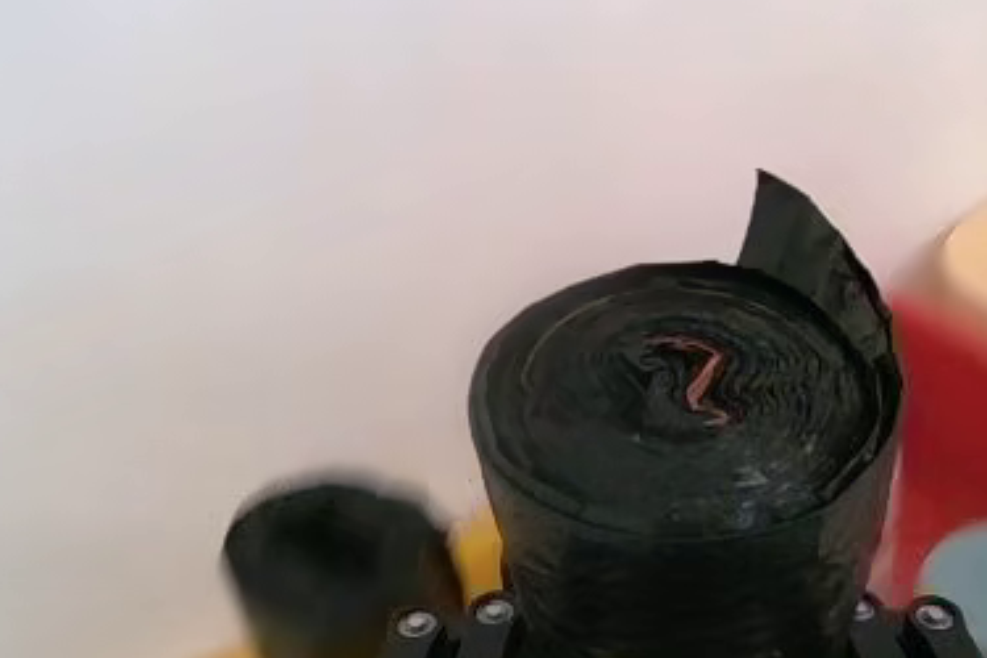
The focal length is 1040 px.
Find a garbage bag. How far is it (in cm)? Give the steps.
Position in the image: (683, 464)
Opposite edges: (499, 519), (897, 429)
Size in the image = √((897 - 499)² + (519 - 429)²) = 408 px
Actual size ≈ 4.7 cm
Depth = focal length × actual size / size in the image = 1040 × 4.7 / 408 = 12.0 cm
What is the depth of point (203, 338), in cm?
27.3
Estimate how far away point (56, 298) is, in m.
0.246
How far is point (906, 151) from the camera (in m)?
0.424
